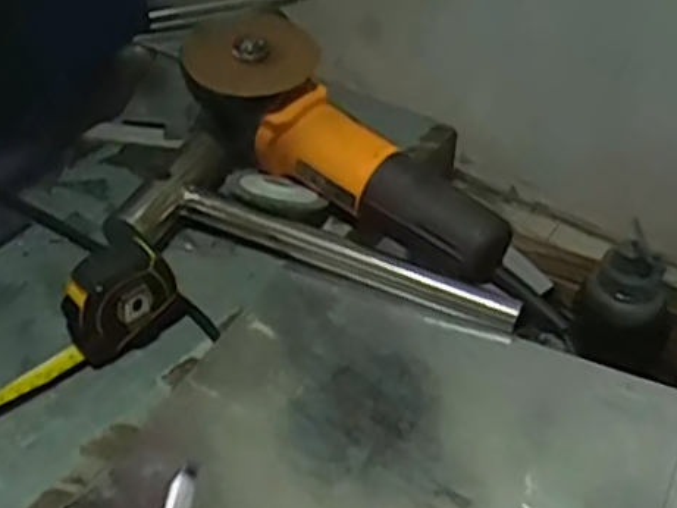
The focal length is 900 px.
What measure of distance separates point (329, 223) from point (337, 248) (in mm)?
59

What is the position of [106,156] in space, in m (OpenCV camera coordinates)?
(-0.195, -0.082, 0.752)

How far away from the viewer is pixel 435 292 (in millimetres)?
618

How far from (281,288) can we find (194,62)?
0.192m

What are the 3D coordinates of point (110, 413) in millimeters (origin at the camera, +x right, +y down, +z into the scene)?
(-142, 99, 556)

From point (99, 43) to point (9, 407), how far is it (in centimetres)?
34.0

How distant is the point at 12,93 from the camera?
2.333 feet

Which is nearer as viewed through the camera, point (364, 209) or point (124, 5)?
point (364, 209)

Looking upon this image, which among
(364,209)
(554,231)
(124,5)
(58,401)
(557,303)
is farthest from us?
(554,231)

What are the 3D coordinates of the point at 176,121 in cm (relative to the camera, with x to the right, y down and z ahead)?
(-17.3, -14.2, 96.3)

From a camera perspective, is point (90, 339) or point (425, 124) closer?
point (90, 339)

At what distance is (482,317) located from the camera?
60.9 cm

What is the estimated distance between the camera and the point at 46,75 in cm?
73.4

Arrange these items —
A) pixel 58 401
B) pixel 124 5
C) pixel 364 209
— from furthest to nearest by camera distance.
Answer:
1. pixel 124 5
2. pixel 364 209
3. pixel 58 401

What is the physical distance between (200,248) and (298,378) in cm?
14.9

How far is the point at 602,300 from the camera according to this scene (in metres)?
1.051

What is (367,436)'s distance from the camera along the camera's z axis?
0.542 meters

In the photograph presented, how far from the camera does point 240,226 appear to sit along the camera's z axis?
666 mm

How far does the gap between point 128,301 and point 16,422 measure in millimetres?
100

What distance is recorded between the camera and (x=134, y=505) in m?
0.493

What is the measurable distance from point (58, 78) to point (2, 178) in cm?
9.6

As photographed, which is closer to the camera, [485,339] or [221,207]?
[485,339]

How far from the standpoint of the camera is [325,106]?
0.710m
